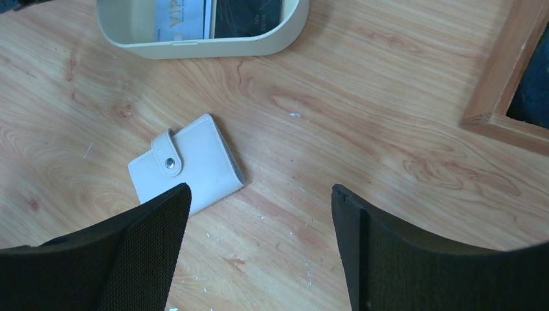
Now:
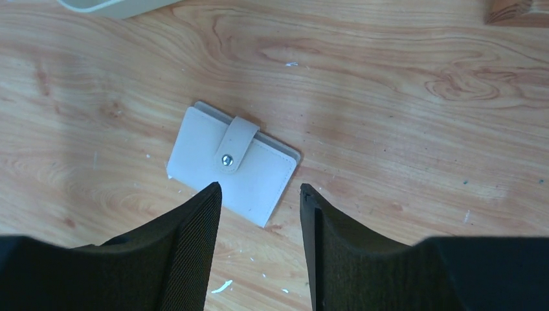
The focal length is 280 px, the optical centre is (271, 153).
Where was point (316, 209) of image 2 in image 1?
on the gripper
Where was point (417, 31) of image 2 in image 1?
[405, 117]
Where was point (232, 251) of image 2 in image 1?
[188, 275]
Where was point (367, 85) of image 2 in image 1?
[354, 149]
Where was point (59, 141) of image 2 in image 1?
[62, 124]
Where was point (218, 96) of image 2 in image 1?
[223, 124]
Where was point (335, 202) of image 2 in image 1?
[301, 250]
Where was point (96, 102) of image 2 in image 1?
[112, 99]
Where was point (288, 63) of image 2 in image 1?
[292, 113]
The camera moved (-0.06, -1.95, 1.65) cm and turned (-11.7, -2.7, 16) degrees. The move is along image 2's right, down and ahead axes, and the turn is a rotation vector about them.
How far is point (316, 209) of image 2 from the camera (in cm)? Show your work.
Match in image 1: it moves with the camera, so can't triangulate
Estimated depth ≈ 10.3 cm
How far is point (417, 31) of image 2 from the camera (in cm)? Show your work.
Match in image 1: (405, 117)
Lens distortion: small
Without the rotation = (405, 117) rotated by (11.7, 2.7, -16) degrees = (406, 14)
Disparity in y = 14 − 31 = -17 px
Pixels from centre = 14 − 153 = -139 px
Depth = (focal length × move down − pixels from centre × move ahead) ÷ disparity = (280 × (-1.95) − (-139) × 1.65) ÷ (-17) = (-546 − (-229.35)) ÷ (-17) = -316.65 ÷ (-17) = 18.6 cm
